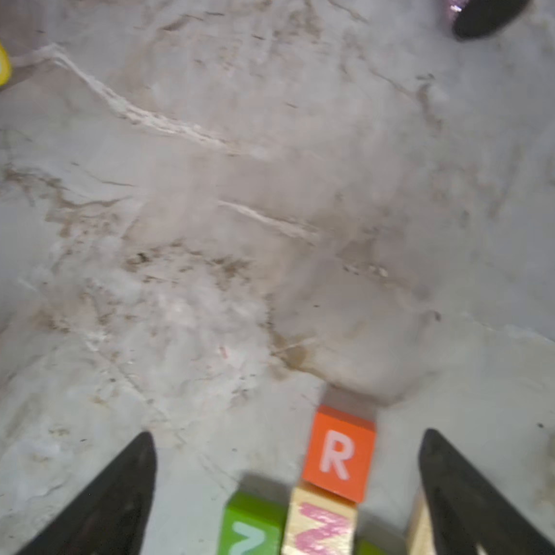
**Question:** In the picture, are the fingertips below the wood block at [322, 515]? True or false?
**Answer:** false

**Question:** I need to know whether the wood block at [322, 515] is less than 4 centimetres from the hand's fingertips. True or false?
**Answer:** false

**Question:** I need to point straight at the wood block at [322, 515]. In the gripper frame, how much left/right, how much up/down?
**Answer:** 1.5 centimetres to the right; 7.5 centimetres down

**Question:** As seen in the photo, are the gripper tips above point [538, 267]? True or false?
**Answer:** false

